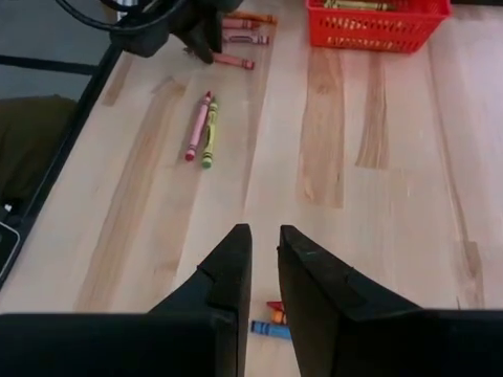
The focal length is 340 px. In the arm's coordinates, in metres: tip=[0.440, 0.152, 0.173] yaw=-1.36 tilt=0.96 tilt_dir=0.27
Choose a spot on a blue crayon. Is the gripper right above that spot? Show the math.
Blue crayon: pixel (262, 328)
Going straight down, the gripper lands at: (270, 340)
Gap right in the image ~ -0.006 m
Gap up in the image ~ 0.007 m
Image right, in the arm's axes = (cos(yaw), sin(yaw)) = (cos(-1.36), sin(-1.36)) = (0.209, -0.978)
Image up, in the arm's axes = (-sin(yaw), cos(yaw)) = (0.978, 0.209)
Move = gap right * image right + gap up * image up = -0.006 * (0.209, -0.978) + 0.007 * (0.978, 0.209) = (0.006, 0.007) m
New position = tip + move = (0.440, 0.152) + (0.006, 0.007) = (0.446, 0.159) m
Distance to move = sqrt(0.006**2 + 0.007**2) = 0.009 m
Lined up (within 0.02 m)? 0.009 < 0.02, so yes
